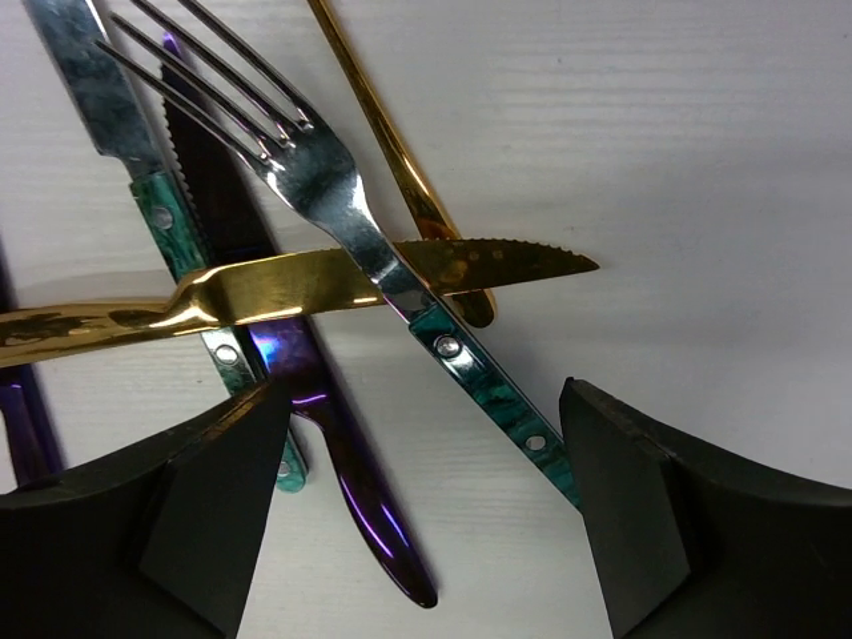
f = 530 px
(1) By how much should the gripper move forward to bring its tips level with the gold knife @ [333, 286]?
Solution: 23 mm
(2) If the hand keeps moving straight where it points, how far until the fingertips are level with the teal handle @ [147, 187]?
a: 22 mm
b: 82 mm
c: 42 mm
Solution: c: 42 mm
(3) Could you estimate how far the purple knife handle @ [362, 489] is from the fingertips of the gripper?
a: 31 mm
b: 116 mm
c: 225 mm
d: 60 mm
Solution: d: 60 mm
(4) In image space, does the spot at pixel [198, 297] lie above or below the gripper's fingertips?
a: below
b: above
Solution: b: above
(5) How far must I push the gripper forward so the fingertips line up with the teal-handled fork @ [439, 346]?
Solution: 10 mm
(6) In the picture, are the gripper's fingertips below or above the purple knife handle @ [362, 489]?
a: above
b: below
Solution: a: above
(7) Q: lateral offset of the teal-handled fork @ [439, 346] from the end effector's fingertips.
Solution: right: 5 mm
